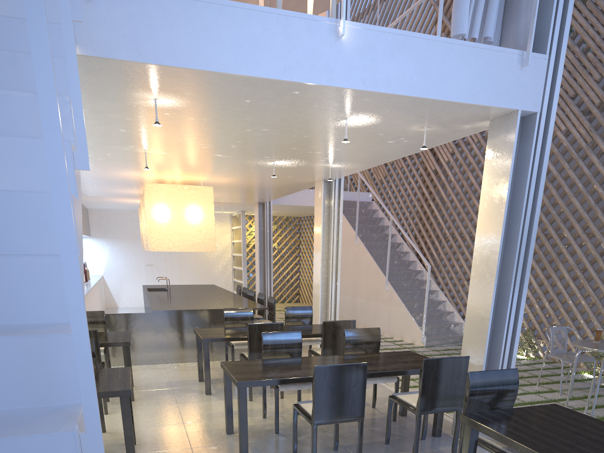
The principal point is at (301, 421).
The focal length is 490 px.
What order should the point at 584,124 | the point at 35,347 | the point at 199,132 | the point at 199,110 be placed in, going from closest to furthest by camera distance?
the point at 35,347 < the point at 199,110 < the point at 199,132 < the point at 584,124

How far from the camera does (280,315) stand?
6.01 metres

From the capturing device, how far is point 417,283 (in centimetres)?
468

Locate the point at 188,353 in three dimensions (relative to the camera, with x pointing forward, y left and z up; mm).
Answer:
(3449, 807, 488)

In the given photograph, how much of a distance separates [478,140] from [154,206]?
9.02 feet

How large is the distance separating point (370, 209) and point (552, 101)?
3.98 m

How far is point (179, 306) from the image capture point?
3540 millimetres

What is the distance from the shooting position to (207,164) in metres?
2.78

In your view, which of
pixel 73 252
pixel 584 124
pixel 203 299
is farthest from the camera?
pixel 203 299

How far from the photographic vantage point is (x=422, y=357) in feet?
7.16

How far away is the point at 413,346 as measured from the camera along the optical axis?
13.7ft

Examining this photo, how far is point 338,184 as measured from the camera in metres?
3.37

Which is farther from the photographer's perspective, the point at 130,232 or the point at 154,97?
the point at 130,232

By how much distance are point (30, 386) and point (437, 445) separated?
1.70m

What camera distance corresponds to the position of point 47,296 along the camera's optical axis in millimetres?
687

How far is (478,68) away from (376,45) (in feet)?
1.19

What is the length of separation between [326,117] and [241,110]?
1.01ft

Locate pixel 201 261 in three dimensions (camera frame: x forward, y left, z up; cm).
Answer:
(678, 140, 223)

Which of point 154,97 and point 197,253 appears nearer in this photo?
point 154,97

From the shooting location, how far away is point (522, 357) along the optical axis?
380cm

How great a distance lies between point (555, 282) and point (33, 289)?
3.75 m

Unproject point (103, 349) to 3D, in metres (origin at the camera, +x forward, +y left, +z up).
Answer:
(2.76, 1.13, 0.41)

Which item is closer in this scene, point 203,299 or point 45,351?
point 45,351
